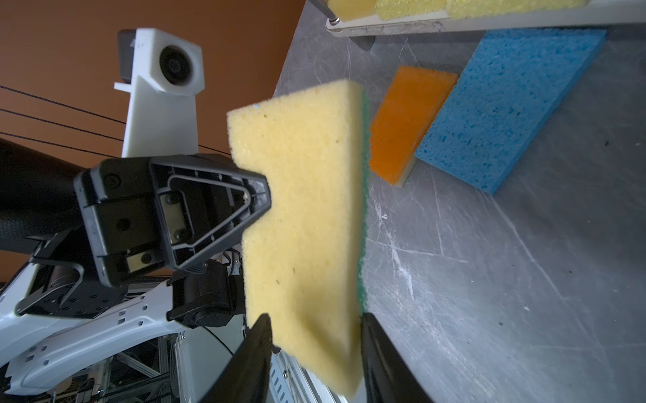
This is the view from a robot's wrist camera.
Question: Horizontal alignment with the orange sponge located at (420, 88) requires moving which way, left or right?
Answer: right

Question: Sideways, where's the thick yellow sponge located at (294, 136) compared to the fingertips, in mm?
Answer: left by 7 mm

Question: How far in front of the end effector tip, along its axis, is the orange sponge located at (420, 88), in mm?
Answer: around 196 mm

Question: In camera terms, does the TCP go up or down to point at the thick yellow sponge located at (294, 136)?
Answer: up

